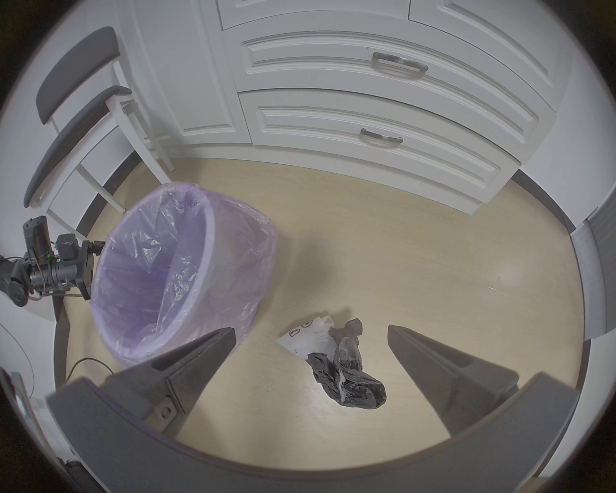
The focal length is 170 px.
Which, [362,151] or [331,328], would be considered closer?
[331,328]

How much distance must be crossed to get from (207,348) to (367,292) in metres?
0.347

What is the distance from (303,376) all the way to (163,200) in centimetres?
39.4

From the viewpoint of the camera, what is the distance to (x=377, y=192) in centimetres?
48.2

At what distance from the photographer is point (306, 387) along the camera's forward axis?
0.882 feet

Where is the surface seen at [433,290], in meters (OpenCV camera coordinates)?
(0.308, 0.107, 0.342)

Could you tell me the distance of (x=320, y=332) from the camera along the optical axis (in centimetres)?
26.7

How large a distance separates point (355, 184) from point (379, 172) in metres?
0.083

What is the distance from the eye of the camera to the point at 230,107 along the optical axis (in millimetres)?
382

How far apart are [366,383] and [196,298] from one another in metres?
0.206

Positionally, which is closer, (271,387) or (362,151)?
(271,387)

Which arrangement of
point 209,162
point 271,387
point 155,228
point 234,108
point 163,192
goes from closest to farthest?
1. point 163,192
2. point 155,228
3. point 271,387
4. point 234,108
5. point 209,162

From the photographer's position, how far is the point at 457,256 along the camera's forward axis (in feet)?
1.236

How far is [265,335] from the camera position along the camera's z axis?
32.4cm

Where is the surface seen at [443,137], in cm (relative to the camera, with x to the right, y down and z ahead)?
(32.2, -26.0, 28.1)

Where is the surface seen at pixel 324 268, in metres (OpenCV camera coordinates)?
(0.040, 0.050, 0.385)

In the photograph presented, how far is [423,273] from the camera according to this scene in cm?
36.2

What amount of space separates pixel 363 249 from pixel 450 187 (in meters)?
0.342

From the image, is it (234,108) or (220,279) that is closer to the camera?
(220,279)

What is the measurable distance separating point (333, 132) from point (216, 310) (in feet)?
1.545

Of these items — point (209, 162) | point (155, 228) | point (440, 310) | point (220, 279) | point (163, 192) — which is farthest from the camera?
point (209, 162)

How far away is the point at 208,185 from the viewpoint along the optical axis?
54.0 cm

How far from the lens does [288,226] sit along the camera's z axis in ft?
1.457
